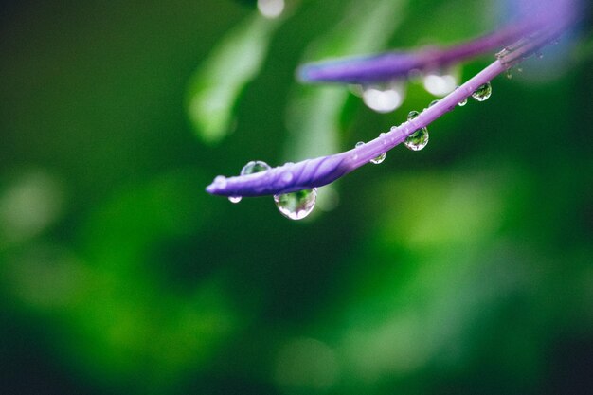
Q1. what depth is the curved purple stem @ <345, 159> at
Use inches.
A1. About 3.1 inches.

Q2. From this vantage point, how far off is the blurred green leaf @ <227, 77>, in inches?
A2. About 5.0 inches.

